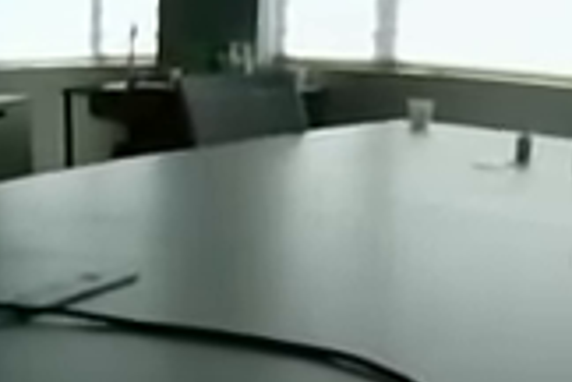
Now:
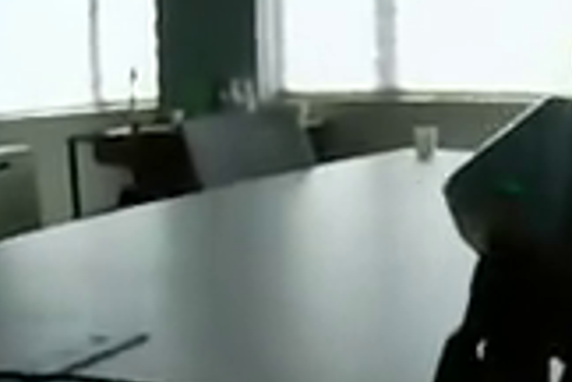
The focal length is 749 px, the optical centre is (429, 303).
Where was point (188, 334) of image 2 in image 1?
[176, 279]
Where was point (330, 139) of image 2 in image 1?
[325, 106]
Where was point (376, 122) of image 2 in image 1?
[371, 91]
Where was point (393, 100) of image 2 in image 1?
[390, 72]
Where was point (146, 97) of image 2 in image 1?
[145, 54]
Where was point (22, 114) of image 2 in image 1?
[20, 64]
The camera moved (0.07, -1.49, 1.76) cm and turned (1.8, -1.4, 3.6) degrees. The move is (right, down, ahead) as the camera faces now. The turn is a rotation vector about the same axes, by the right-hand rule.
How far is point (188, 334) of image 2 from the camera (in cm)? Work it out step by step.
In image 1: (176, 279)
Lens distortion: too large to triangulate
Depth: about 67.5 cm
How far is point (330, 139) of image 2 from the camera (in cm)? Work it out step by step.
In image 1: (325, 106)
Lens distortion: small
Without the rotation = (325, 106) rotated by (-1.8, 1.4, -3.6) degrees = (333, 138)
Disparity in x = 333 - 330 = 3 px, too small to triangulate
Depth: about 304.4 cm
